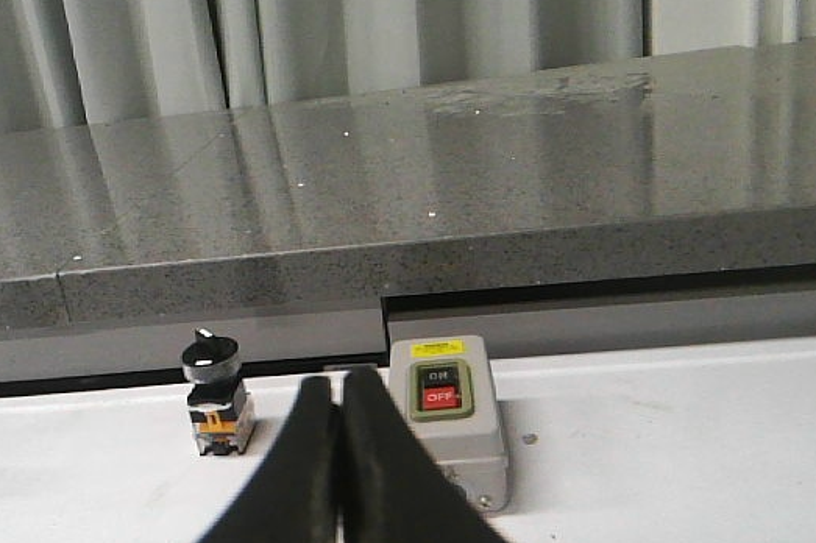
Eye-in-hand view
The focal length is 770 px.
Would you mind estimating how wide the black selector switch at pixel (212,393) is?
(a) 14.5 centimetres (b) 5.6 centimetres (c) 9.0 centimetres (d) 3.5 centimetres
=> d
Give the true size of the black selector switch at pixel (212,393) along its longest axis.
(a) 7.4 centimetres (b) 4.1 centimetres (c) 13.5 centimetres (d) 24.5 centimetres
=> a
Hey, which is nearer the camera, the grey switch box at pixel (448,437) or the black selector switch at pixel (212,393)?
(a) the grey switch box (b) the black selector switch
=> a
